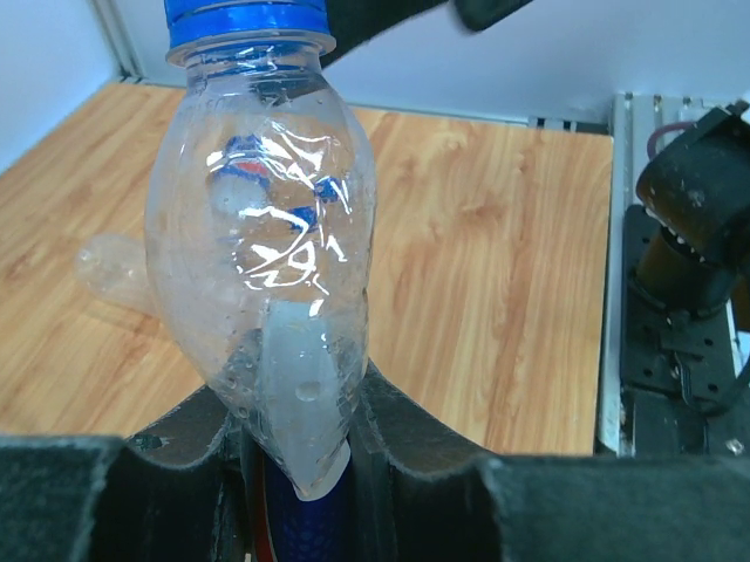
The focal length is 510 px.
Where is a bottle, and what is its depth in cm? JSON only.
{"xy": [259, 217], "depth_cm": 8.0}
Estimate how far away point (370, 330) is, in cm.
42.6
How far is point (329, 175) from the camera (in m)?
0.082
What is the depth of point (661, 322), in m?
0.389
